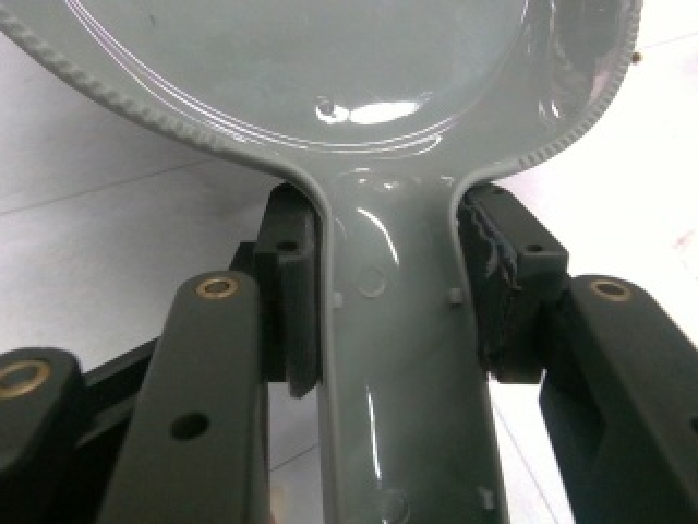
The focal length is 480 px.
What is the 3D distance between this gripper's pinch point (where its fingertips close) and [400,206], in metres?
0.011

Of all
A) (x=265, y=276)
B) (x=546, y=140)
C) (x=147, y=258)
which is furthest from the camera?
(x=147, y=258)

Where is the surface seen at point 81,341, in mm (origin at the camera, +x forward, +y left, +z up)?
(125, 70, -21)

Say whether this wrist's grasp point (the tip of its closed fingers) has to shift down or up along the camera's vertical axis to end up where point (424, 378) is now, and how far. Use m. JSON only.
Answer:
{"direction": "down", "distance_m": 0.026}

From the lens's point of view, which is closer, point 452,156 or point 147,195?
point 452,156

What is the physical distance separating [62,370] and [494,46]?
13.8 cm

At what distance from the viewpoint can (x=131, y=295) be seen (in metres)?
0.133

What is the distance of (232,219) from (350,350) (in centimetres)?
7.7

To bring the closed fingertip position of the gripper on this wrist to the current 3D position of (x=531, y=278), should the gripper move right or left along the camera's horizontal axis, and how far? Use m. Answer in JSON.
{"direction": "right", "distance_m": 0.025}

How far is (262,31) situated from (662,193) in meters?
0.183

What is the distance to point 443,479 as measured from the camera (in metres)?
0.080

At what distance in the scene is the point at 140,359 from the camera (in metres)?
0.075

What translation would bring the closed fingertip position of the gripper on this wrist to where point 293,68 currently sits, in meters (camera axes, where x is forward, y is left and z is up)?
(0.012, 0.020, 0.044)

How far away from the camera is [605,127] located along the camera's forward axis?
8.24 inches

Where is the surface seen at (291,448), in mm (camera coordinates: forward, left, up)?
(128, 16, -51)

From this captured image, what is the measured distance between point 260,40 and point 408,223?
6.1cm

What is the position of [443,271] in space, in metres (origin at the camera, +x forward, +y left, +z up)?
(0.096, -0.019, -0.002)

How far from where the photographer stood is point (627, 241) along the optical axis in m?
0.188

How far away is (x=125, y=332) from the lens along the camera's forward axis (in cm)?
12.9

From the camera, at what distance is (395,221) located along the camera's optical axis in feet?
0.328

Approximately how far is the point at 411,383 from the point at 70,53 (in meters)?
0.084

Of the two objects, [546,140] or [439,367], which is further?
[546,140]

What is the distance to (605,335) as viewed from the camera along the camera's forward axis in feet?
0.223

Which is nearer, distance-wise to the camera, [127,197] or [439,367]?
[439,367]

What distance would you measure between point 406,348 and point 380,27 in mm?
90

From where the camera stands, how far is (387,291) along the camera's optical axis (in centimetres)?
9.4

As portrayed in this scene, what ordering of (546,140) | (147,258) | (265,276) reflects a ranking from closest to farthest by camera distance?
(265,276)
(546,140)
(147,258)
